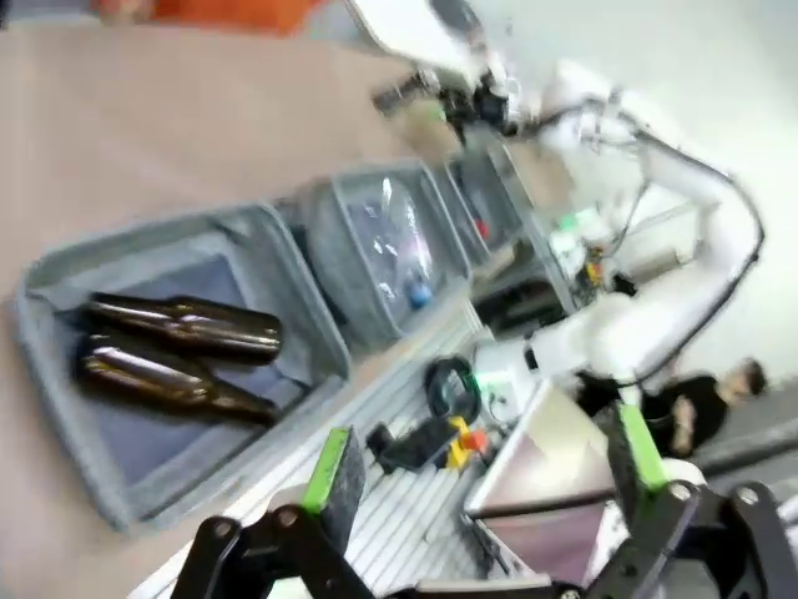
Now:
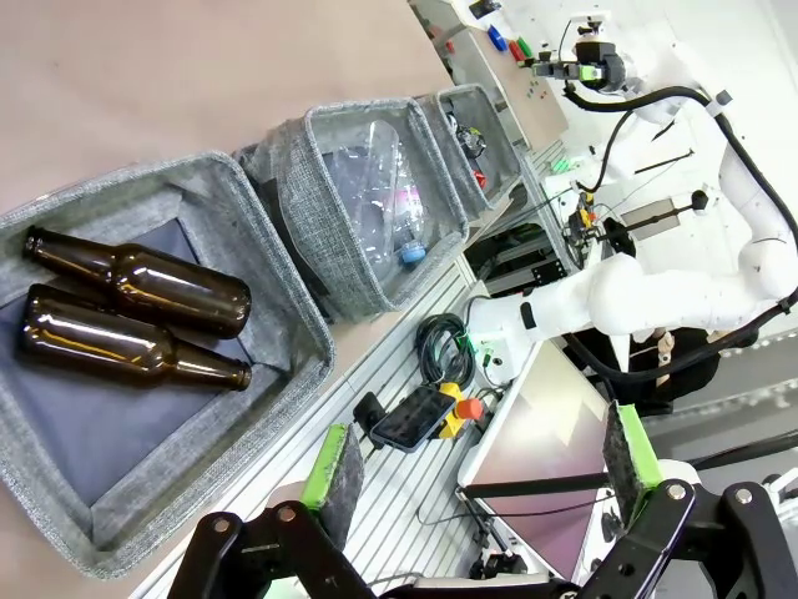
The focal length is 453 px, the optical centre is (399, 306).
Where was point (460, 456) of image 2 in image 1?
[466, 486]
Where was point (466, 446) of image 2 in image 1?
[472, 478]
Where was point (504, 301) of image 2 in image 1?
[507, 344]
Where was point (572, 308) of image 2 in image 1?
[573, 347]
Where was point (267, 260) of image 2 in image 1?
[296, 290]
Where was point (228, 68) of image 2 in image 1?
[263, 129]
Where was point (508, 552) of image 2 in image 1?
[511, 573]
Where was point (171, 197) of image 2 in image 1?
[218, 236]
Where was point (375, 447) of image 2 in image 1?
[385, 472]
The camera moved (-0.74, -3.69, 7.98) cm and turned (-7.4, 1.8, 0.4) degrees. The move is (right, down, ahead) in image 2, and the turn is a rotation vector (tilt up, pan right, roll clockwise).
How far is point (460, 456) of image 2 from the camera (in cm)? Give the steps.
Same point in image 1: (466, 486)
Lens distortion: too large to triangulate
Depth by eye ≈ 86.1 cm
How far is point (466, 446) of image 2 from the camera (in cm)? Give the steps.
Same point in image 1: (472, 478)
Lens distortion: too large to triangulate
Depth by eye ≈ 88.4 cm
